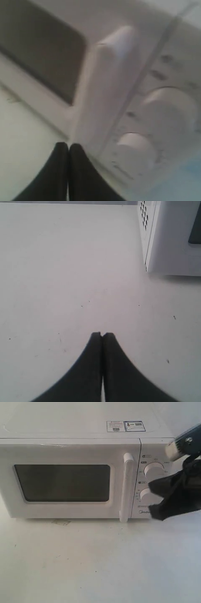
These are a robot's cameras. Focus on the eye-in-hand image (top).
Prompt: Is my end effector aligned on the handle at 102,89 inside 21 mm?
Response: no

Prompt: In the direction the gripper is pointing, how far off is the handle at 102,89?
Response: 8.7 cm

